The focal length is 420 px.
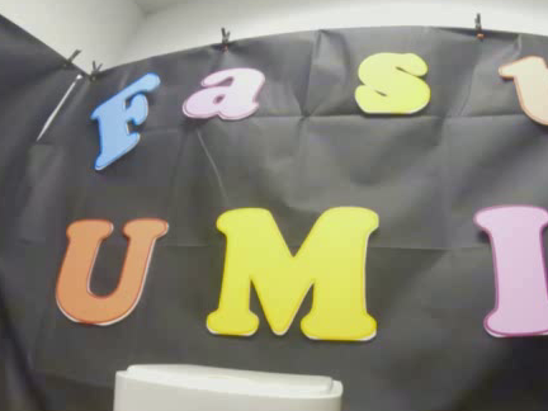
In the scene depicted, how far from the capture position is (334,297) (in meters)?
0.77

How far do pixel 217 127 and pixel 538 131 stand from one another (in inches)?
31.26

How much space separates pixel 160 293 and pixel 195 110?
0.58m

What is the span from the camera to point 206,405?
28.5 cm

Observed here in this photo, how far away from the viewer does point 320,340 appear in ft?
2.43

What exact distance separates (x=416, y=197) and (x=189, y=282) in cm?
53.5

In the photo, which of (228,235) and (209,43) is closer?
(228,235)

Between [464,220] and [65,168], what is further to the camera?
[65,168]

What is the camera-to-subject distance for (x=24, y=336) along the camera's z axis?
0.90m

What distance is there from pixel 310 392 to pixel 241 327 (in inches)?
20.45

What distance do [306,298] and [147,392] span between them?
527 millimetres

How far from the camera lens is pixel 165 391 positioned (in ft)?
0.96

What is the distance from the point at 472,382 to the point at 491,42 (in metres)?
1.04

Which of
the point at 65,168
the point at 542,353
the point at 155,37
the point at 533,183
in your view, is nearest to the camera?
the point at 542,353

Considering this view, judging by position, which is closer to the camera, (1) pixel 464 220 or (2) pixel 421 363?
(2) pixel 421 363

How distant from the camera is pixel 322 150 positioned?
950mm

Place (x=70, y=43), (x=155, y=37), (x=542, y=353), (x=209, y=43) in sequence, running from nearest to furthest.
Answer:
1. (x=542, y=353)
2. (x=209, y=43)
3. (x=70, y=43)
4. (x=155, y=37)

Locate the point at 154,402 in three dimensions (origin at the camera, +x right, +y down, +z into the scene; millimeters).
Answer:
(-108, 176, 290)

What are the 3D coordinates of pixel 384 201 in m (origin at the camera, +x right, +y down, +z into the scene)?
(0.233, -0.015, 0.843)

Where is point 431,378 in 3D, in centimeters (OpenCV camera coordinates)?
(28.4, 35.4, 63.4)

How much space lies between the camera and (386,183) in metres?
0.87

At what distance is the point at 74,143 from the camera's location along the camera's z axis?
3.980ft

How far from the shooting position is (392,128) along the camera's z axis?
0.93m
